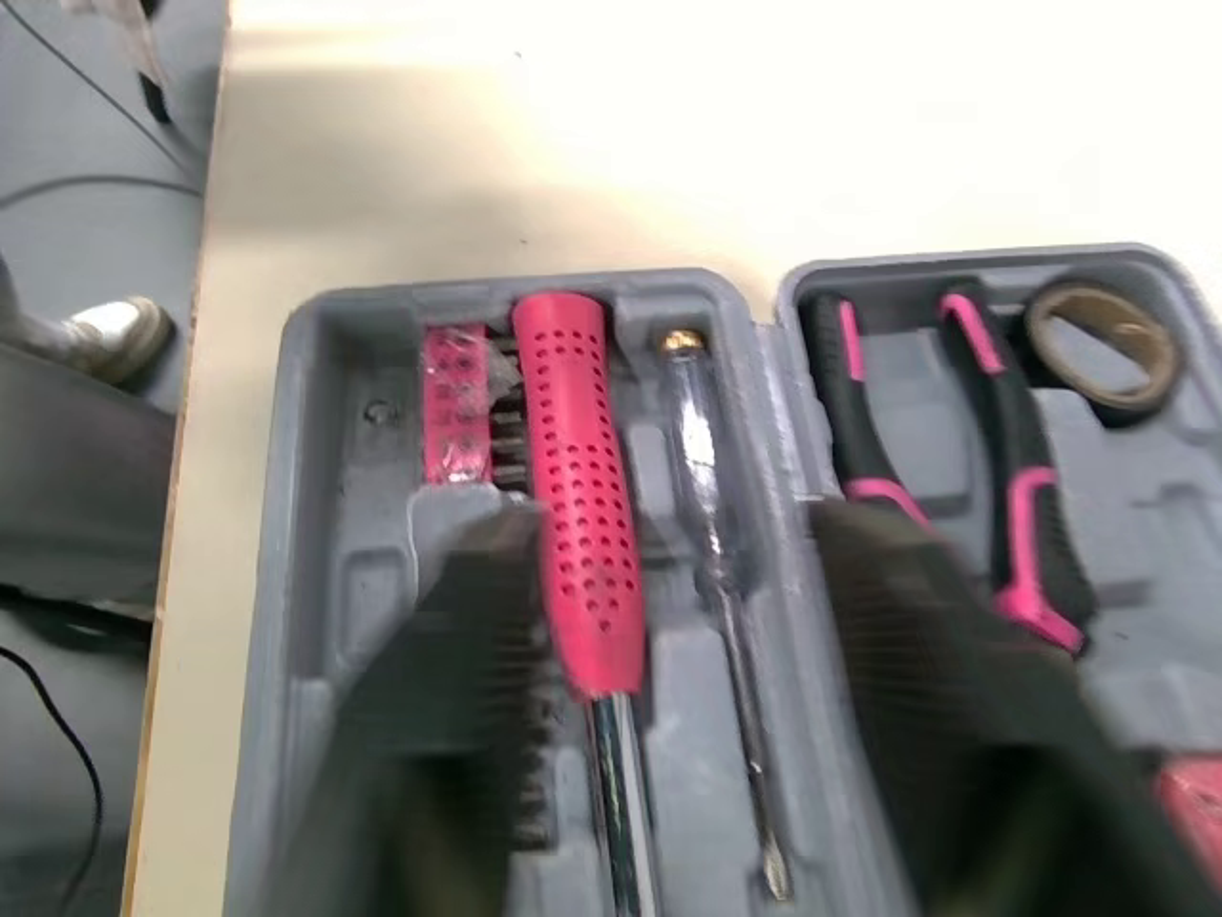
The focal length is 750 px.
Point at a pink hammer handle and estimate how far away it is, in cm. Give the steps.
Pixel: (592, 562)
Opposite edges: (539, 499), (624, 489)
Apparent span = sqrt((624 - 539)^2 + (499 - 489)^2) = 86 px
Real span ≈ 2.0 cm
Distance from the camera = focal length * real span / apparent span = 750 * 2.0 / 86 = 17.4 cm
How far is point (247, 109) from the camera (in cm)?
25.7
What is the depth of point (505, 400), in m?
0.19
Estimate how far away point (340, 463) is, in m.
0.19
